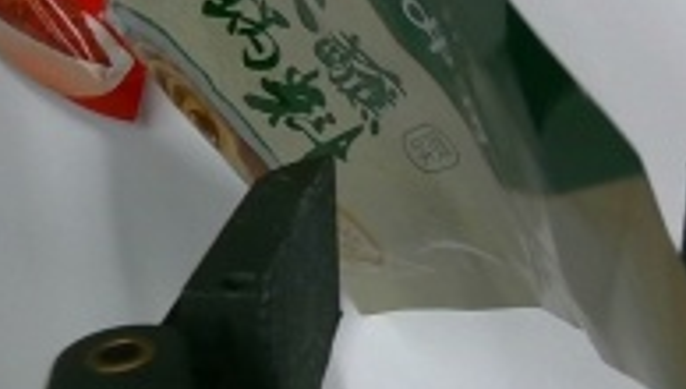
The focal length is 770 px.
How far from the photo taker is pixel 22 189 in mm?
244

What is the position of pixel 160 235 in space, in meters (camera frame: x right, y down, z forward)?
(-0.054, 0.012, 0.244)

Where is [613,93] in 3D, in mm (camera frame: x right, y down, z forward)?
(105, -39, 286)

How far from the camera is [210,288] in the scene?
7.2cm

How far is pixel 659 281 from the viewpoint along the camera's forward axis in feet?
0.226

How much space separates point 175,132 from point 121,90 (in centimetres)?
2.1

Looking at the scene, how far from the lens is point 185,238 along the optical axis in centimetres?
24.5

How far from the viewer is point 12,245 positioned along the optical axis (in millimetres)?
238

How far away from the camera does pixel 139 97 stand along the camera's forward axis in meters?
0.250

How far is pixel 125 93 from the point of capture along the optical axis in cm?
24.7

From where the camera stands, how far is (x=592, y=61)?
0.290 metres

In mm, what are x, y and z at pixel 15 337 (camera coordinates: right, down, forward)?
(-90, 40, 229)

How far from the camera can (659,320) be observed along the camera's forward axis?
7.1 centimetres
